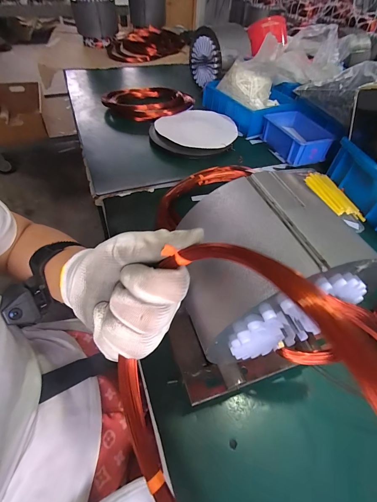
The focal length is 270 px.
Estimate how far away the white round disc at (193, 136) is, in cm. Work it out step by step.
Edges: (149, 131), (238, 135)
True size: about 20.8 cm
Apparent size = sqrt((238 - 149)^2 + (135 - 131)^2) = 89 px
Depth = focal length * true size / apparent size = 270 * 20.8 / 89 = 63.1 cm
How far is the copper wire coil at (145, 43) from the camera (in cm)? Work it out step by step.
Edges: (107, 54), (181, 36)
True size: about 29.5 cm
Apparent size = sqrt((181 - 107)^2 + (54 - 36)^2) = 76 px
Depth = focal length * true size / apparent size = 270 * 29.5 / 76 = 104.8 cm
